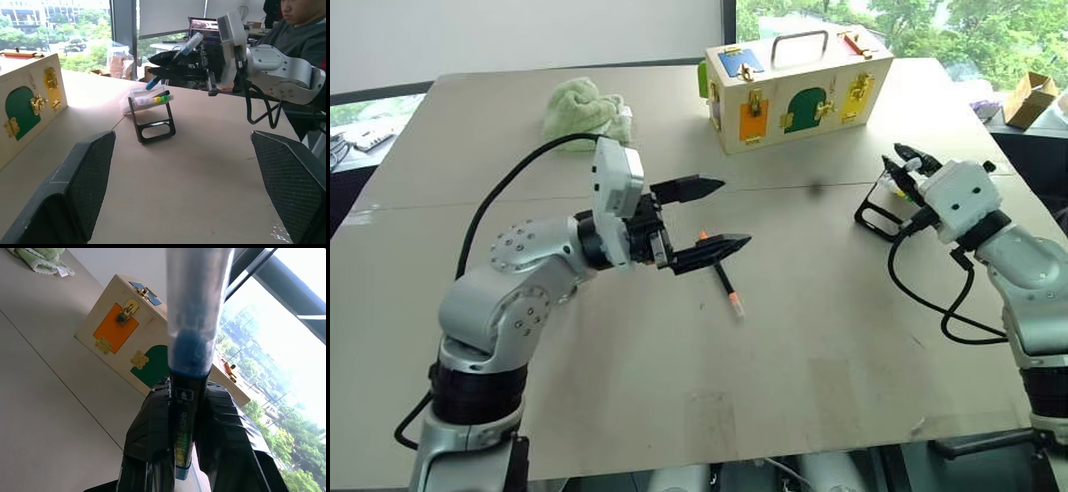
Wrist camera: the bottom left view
[request] Which is farther from the spot the photo was taken from, the point at (134, 371) or the blue-ended pen at (191, 355)?
[reply] The point at (134, 371)
[request] depth of the point at (109, 446)
No need to be exact.
[reply] 232 mm
[request] How far from the camera would you say the point at (100, 360) is? No need to be exact.
[reply] 349 mm
[request] Could you estimate how far the point at (121, 288) is from the camera? No need to be exact.
[reply] 294 mm
[request] With the point at (196, 393) as zero, what's the depth of the point at (142, 358)? No need to be exact.
[reply] 257 mm
[request] Depth reading at the point at (246, 401)? No need to be exact.
[reply] 323 mm
